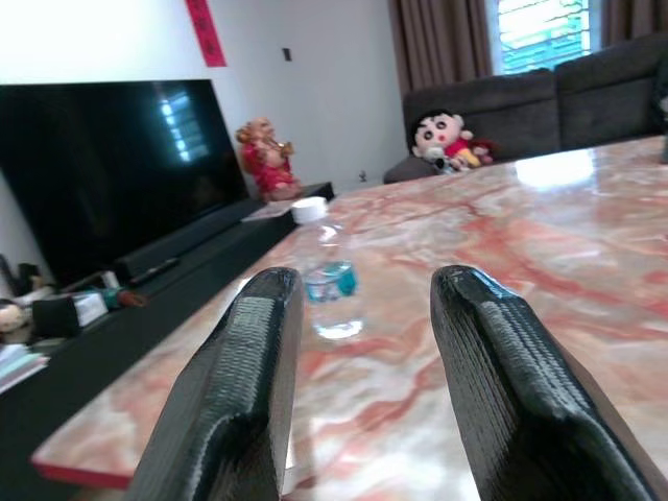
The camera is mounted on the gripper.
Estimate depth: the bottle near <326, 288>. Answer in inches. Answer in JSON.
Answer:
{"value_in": 16}
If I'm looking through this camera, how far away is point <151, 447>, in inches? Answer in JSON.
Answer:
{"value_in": 2}
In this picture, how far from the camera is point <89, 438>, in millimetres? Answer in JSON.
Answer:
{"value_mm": 374}
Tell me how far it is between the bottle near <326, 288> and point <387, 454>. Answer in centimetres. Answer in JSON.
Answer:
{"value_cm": 16}
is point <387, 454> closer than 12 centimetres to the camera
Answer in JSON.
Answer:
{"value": false}
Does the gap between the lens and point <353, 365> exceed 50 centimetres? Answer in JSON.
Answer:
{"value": false}
